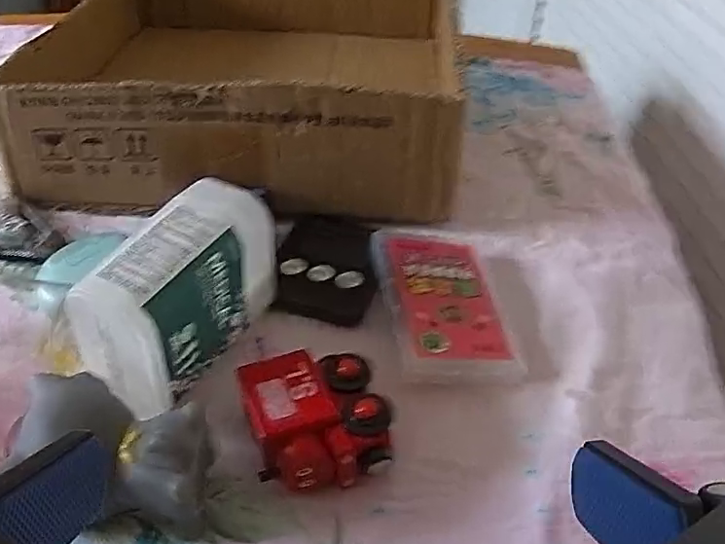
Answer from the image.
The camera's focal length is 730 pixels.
Reply with right or left: which side of the white bottle seen at x=163, y=307 is the red toy train seen at x=319, y=430 on in the image? right
Estimate the width of the red toy train seen at x=319, y=430: is it above 120 mm? Write 1 for yes and 0 for no. 0
In the wrist camera image, which vertical direction is the red toy train seen at x=319, y=430 from the white bottle seen at x=163, y=307? Reply with down or up. down
